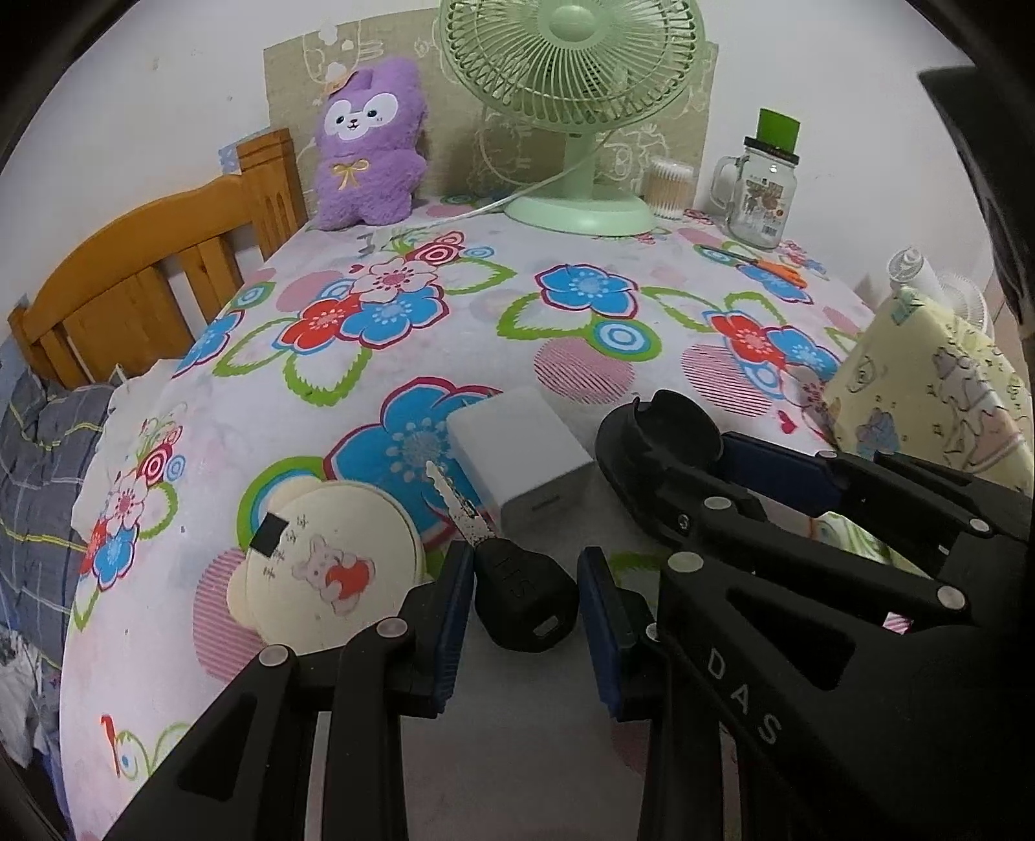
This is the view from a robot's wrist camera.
Input: Provide the 3D position vector of the key in the camera's frame, axes x right, y down, z forward, in centimetres.
Output: (0.1, 4.1, 10.6)
